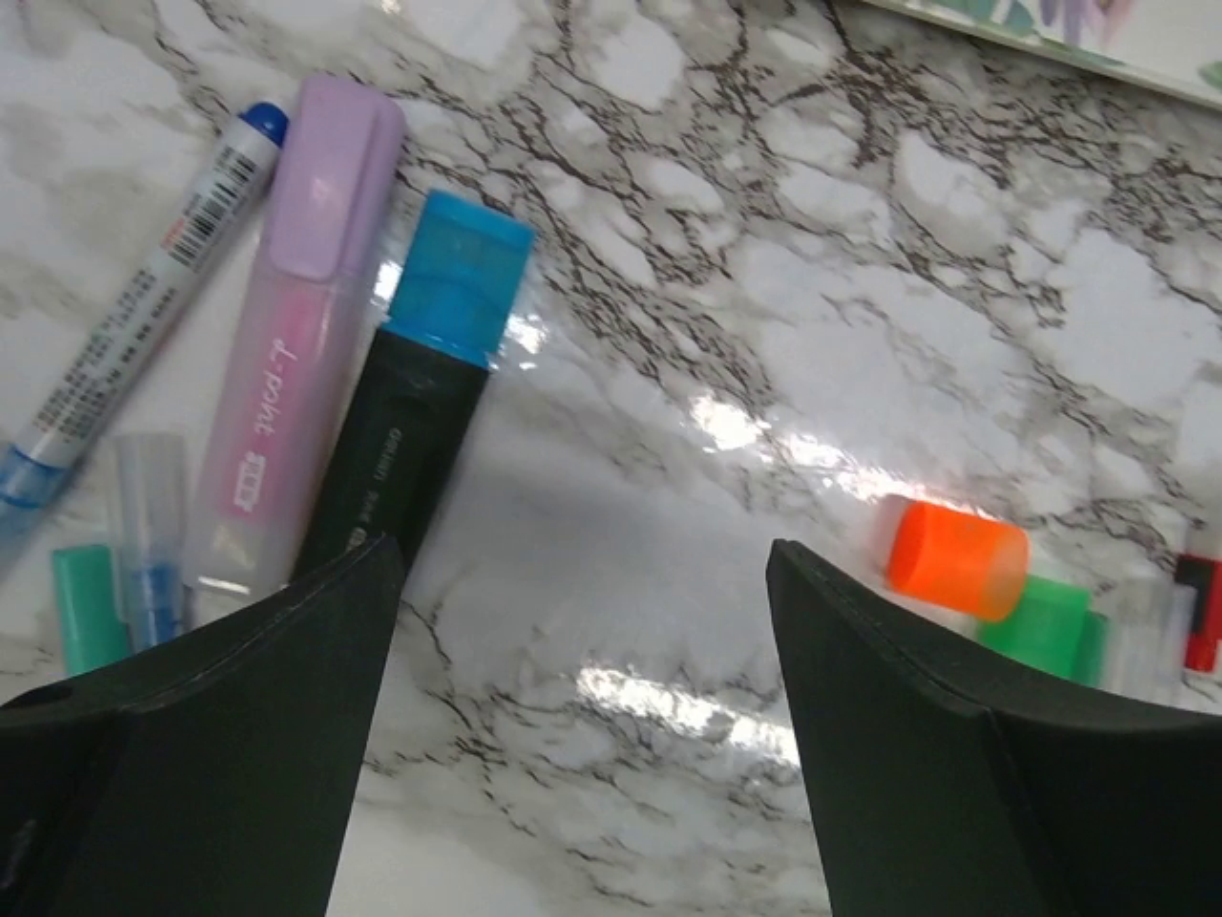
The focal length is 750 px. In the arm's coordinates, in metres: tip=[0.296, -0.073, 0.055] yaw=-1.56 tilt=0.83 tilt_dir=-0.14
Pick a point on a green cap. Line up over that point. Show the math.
Green cap: pixel (90, 629)
Going straight down, the gripper lands at: (563, 532)
Gap right in the picture ≈ -0.107 m
Gap up in the picture ≈ -0.018 m
Picture right, in the arm's axes = (cos(yaw), sin(yaw)) = (cos(-1.56), sin(-1.56)) = (0.011, -1.000)
Picture up, in the arm's axes = (-sin(yaw), cos(yaw)) = (1.000, 0.011)
Move = gap right * picture right + gap up * picture up = -0.107 * (0.011, -1.000) + (-0.018) * (1.000, 0.011) = (-0.019, 0.107) m
Target = tip + move = (0.296, -0.073) + (-0.019, 0.107) = (0.277, 0.034) m
Distance to move = sqrt((-0.019)^2 + 0.107^2) = 0.109 m
Lined up before the move (within 0.02 m)? 0.109 >= 0.02, so no
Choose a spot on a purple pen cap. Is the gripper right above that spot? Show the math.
Purple pen cap: pixel (340, 151)
Going straight down, the gripper lands at: (563, 532)
Gap right in the picture ≈ -0.050 m
Gap up in the picture ≈ 0.087 m
Picture right, in the arm's axes = (cos(yaw), sin(yaw)) = (cos(-1.56), sin(-1.56)) = (0.011, -1.000)
Picture up, in the arm's axes = (-sin(yaw), cos(yaw)) = (1.000, 0.011)
Move = gap right * picture right + gap up * picture up = -0.050 * (0.011, -1.000) + 0.087 * (1.000, 0.011) = (0.086, 0.051) m
Target = tip + move = (0.296, -0.073) + (0.086, 0.051) = (0.382, -0.022) m
Distance to move = sqrt(0.086^2 + 0.051^2) = 0.100 m
Lined up (within 0.02 m)? 0.100 >= 0.02, so no
